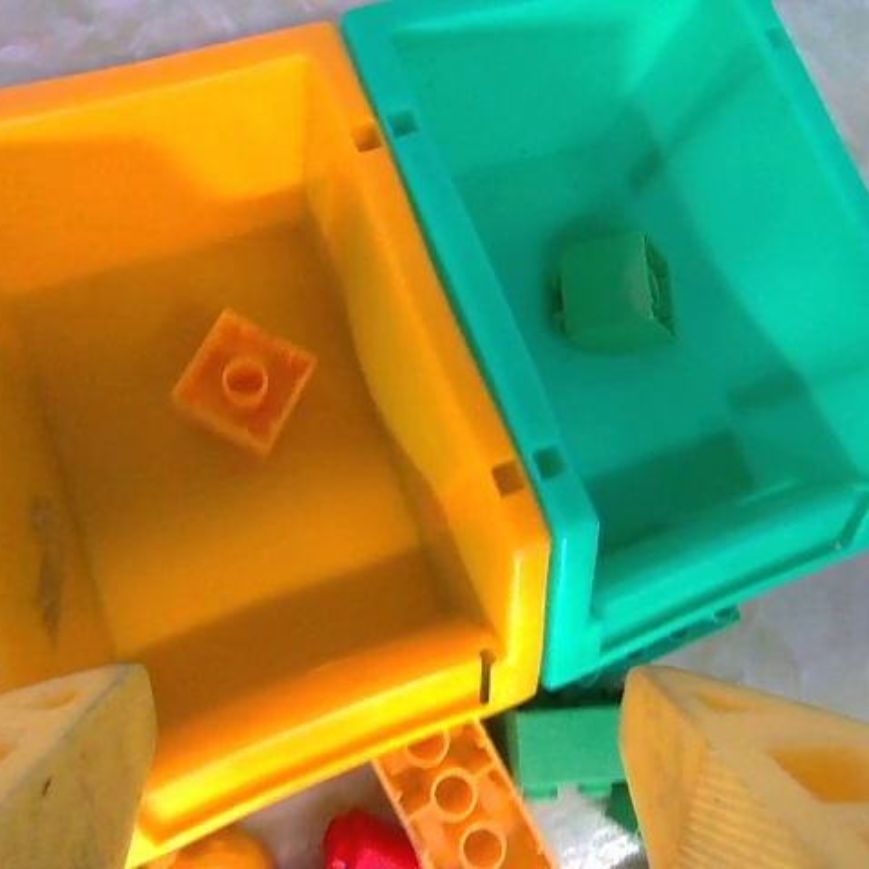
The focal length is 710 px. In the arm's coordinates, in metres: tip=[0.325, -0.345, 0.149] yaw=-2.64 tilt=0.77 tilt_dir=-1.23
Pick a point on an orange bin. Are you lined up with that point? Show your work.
Orange bin: pixel (324, 592)
Where the gripper would land if lowered straight down: (324, 633)
Gap right in the image ≈ 0.000 m
Gap up in the image ≈ 0.012 m
Image right, in the arm's axes = (cos(yaw), sin(yaw)) = (cos(-2.64), sin(-2.64)) = (-0.877, -0.481)
Image up, in the arm's axes = (-sin(yaw), cos(yaw)) = (0.481, -0.877)
Move = gap right * image right + gap up * image up = 0.000 * (-0.877, -0.481) + 0.012 * (0.481, -0.877) = (0.006, -0.011) m
Target = tip + move = (0.325, -0.345) + (0.006, -0.011) = (0.331, -0.356) m
Distance to move = sqrt(0.006^2 + (-0.011)^2) = 0.013 m
Lined up (within 0.02 m)? 0.013 < 0.02, so yes
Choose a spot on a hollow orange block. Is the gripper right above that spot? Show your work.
Hollow orange block: pixel (448, 786)
Where the gripper would land if lowered straight down: (324, 633)
Gap right in the image ≈ 0.035 m
Gap up in the image ≈ -0.042 m
Image right, in the arm's axes = (cos(yaw), sin(yaw)) = (cos(-2.64), sin(-2.64)) = (-0.877, -0.481)
Image up, in the arm's axes = (-sin(yaw), cos(yaw)) = (0.481, -0.877)
Move = gap right * image right + gap up * image up = 0.035 * (-0.877, -0.481) + (-0.042) * (0.481, -0.877) = (-0.051, 0.020) m
Target = tip + move = (0.325, -0.345) + (-0.051, 0.020) = (0.274, -0.325) m
Distance to move = sqrt((-0.051)^2 + 0.020^2) = 0.055 m
Lined up (within 0.02 m)? 0.055 >= 0.02, so no
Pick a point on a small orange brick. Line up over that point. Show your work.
Small orange brick: pixel (239, 388)
Where the gripper would land if lowered straight down: (324, 633)
Gap right in the image ≈ -0.029 m
Gap up in the image ≈ 0.072 m
Image right, in the arm's axes = (cos(yaw), sin(yaw)) = (cos(-2.64), sin(-2.64)) = (-0.877, -0.481)
Image up, in the arm's axes = (-sin(yaw), cos(yaw)) = (0.481, -0.877)
Move = gap right * image right + gap up * image up = -0.029 * (-0.877, -0.481) + 0.072 * (0.481, -0.877) = (0.060, -0.049) m
Target = tip + move = (0.325, -0.345) + (0.060, -0.049) = (0.385, -0.394) m
Distance to move = sqrt(0.060^2 + (-0.049)^2) = 0.077 m
Lined up already (within 0.02 m)? 0.077 >= 0.02, so no
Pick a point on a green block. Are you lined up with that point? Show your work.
Green block: pixel (614, 276)
Where the gripper would land if lowered straight down: (324, 633)
Gap right in the image ≈ 0.089 m
Gap up in the image ≈ 0.113 m
Image right, in the arm's axes = (cos(yaw), sin(yaw)) = (cos(-2.64), sin(-2.64)) = (-0.877, -0.481)
Image up, in the arm's axes = (-sin(yaw), cos(yaw)) = (0.481, -0.877)
Move = gap right * image right + gap up * image up = 0.089 * (-0.877, -0.481) + 0.113 * (0.481, -0.877) = (-0.024, -0.142) m
Target = tip + move = (0.325, -0.345) + (-0.024, -0.142) = (0.301, -0.487) m
Distance to move = sqrt((-0.024)^2 + (-0.142)^2) = 0.144 m
Lined up (within 0.02 m)? 0.144 >= 0.02, so no
